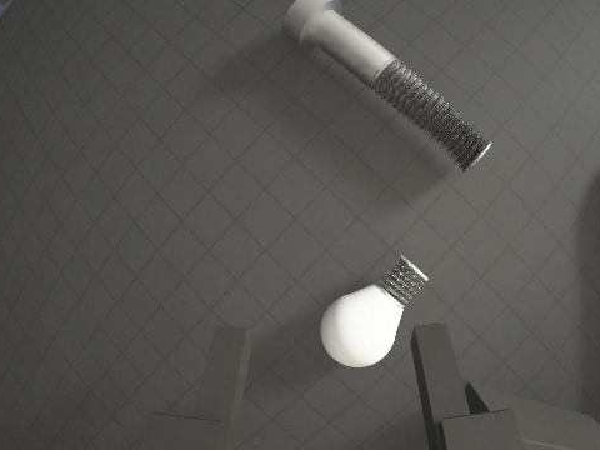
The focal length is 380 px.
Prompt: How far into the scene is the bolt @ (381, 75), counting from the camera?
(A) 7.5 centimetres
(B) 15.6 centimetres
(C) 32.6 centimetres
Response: (B)

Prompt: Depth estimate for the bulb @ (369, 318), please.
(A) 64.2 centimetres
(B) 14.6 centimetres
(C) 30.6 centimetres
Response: (B)

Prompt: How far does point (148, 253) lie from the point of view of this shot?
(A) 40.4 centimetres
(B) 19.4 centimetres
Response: (B)

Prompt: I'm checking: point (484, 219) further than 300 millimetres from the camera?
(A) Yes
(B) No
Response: (B)

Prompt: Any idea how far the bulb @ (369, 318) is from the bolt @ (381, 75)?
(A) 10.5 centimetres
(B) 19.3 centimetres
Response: (A)

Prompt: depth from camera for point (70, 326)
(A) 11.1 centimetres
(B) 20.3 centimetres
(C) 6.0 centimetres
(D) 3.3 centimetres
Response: (B)

